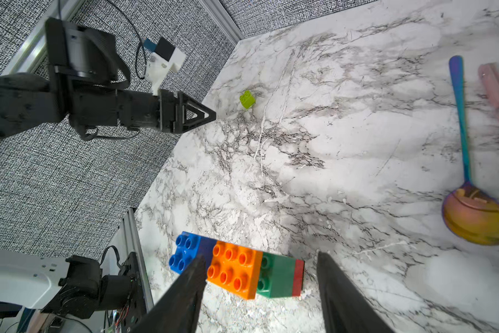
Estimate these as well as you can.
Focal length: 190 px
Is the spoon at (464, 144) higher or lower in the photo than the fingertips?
In the photo, the spoon at (464, 144) appears higher than the fingertips.

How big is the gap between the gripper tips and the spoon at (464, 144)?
About 24 cm straight-line.

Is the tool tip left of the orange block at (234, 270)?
no

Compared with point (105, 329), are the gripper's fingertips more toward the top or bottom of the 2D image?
The gripper's fingertips are closer to the top edge than point (105, 329).

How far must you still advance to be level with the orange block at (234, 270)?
Estimated 4 cm.

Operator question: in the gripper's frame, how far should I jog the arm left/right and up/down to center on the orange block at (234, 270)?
Shift 2 cm left and 5 cm down.

